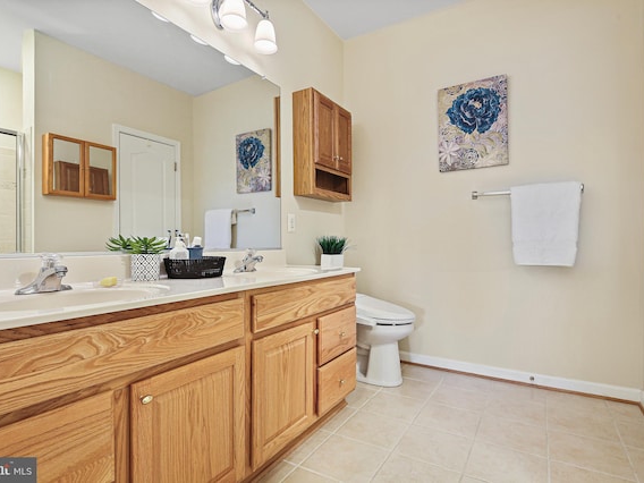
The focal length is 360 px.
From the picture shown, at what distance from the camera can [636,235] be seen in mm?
2003

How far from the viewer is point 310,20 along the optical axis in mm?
2539

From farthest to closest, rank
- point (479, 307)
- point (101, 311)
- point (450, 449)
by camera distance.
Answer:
point (479, 307)
point (450, 449)
point (101, 311)

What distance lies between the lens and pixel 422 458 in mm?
1526

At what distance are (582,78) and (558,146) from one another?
41cm

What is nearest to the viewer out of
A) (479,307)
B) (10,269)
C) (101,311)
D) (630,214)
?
(101,311)

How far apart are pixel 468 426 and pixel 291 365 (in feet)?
3.28

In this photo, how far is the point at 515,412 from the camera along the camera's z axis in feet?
6.36

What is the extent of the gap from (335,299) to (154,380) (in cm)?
98

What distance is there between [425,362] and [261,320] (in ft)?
5.71

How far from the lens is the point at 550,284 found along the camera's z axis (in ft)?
7.26

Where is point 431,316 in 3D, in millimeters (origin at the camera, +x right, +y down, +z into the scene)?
(796, 548, 2598)

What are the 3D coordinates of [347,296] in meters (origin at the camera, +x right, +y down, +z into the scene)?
(0.14, 0.29, 1.90)

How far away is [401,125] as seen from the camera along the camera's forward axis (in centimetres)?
270

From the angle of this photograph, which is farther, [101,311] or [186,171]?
[186,171]

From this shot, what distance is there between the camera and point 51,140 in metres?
1.18

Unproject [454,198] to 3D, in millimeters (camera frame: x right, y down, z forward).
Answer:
(924, -298, 2501)

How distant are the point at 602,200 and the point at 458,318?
3.64ft

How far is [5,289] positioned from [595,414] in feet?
8.77

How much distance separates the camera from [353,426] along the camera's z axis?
1782 mm

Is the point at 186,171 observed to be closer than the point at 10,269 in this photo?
No

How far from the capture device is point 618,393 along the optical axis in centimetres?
205
